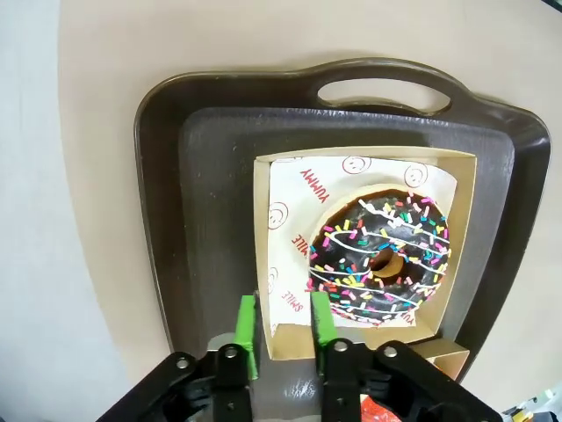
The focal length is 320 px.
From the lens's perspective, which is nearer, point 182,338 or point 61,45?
point 61,45

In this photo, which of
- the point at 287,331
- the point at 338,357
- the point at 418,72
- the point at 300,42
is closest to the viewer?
the point at 338,357

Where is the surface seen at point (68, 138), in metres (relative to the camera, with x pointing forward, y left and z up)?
(0.182, 0.146, 0.053)

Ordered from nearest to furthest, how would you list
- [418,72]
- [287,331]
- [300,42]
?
[418,72]
[300,42]
[287,331]

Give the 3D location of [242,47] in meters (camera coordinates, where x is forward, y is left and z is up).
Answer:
(0.169, 0.022, 0.099)

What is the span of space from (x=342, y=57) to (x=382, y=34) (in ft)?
0.10

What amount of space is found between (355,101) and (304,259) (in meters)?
0.10

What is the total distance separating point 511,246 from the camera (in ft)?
0.71

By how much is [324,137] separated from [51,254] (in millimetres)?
234

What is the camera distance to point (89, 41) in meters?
0.16

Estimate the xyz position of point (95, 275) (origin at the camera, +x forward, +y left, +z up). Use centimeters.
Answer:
(22.5, 15.0, -4.9)

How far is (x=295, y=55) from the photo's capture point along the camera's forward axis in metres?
0.17

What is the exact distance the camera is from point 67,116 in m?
0.17

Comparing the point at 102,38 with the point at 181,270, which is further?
the point at 181,270

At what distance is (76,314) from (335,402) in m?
0.27

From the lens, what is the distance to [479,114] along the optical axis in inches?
7.01

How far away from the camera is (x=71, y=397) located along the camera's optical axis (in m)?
0.30

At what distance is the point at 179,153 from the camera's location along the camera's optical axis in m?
0.19

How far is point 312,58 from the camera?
0.17 meters

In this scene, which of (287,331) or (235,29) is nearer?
(235,29)

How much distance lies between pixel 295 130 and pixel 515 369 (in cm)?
45.5

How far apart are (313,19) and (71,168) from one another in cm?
18.8

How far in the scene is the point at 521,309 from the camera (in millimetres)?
277
